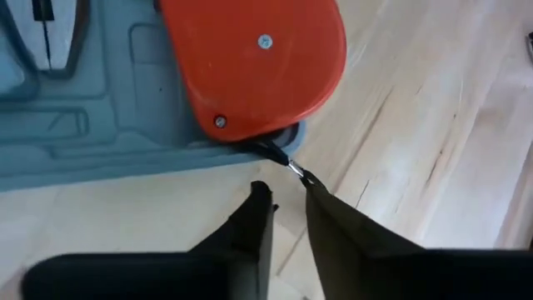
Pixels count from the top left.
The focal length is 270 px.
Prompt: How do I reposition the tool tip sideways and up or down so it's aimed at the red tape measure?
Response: 1.4 cm to the left / 5.2 cm up

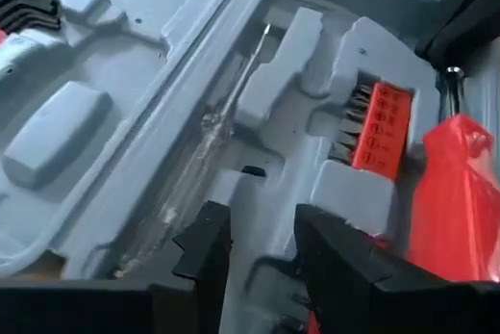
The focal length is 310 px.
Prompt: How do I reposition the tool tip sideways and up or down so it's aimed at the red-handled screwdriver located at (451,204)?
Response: 6.1 cm to the right / 0.8 cm up

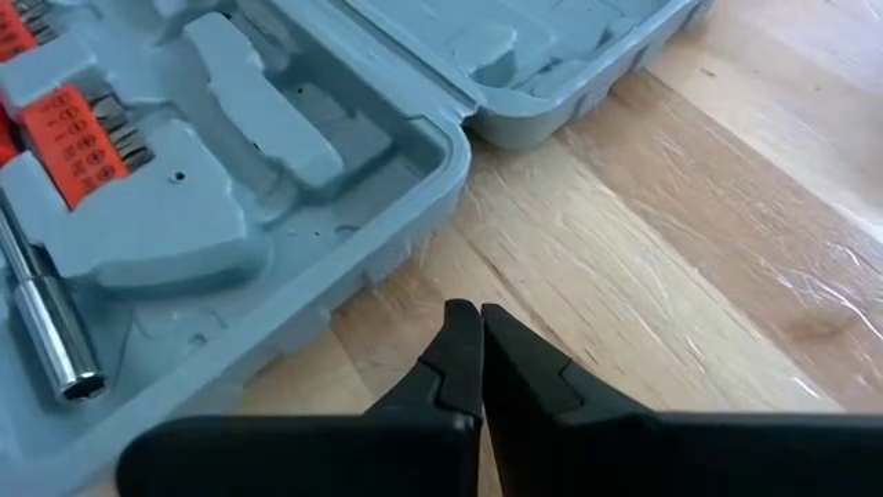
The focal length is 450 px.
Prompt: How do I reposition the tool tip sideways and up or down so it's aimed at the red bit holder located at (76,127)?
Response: 12.0 cm to the left / 4.3 cm up

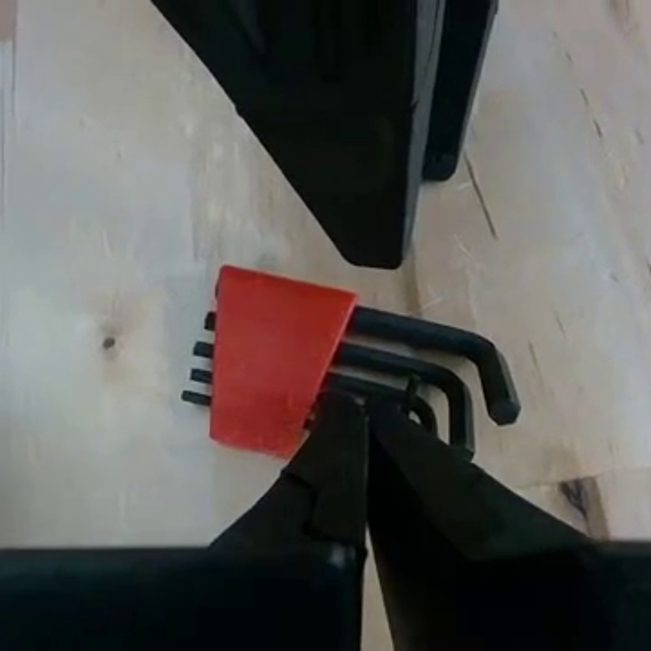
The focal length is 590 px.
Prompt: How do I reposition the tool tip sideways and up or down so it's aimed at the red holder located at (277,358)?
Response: 1.7 cm to the left / 0.6 cm up

